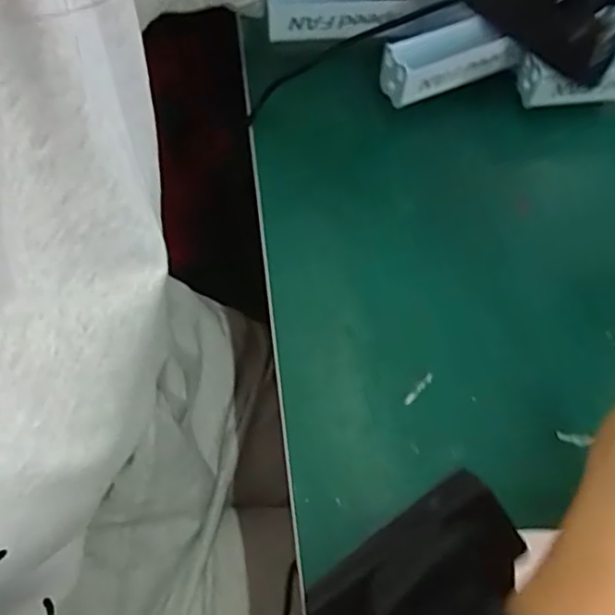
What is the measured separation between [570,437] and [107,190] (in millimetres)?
244

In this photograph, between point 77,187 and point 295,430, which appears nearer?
point 77,187

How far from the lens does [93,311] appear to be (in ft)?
0.772

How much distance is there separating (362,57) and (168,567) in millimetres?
346

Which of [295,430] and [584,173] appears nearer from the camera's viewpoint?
[295,430]

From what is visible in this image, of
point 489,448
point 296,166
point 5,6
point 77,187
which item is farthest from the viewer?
point 296,166

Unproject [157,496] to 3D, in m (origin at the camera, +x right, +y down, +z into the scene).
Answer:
(-0.094, 0.119, 0.391)

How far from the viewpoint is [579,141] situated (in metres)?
0.404

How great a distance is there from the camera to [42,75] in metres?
0.212

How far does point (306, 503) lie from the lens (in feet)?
0.943

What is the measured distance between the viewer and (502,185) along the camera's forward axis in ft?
1.273

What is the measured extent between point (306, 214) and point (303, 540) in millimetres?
182

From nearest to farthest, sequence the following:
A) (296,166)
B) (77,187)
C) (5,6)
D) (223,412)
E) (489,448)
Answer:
(5,6), (77,187), (489,448), (296,166), (223,412)

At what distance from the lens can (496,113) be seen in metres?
0.407

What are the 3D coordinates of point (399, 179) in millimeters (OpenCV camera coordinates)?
(57, -79, 383)

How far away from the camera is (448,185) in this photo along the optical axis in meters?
0.388

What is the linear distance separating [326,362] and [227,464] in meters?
0.166

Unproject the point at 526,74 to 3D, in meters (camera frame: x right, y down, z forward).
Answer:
(0.139, -0.147, 0.392)

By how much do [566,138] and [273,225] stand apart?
0.205m

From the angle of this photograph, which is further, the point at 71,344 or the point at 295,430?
the point at 295,430

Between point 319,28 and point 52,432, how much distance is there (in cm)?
31.1

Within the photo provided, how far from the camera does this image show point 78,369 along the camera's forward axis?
221 mm

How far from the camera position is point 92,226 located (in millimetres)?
237
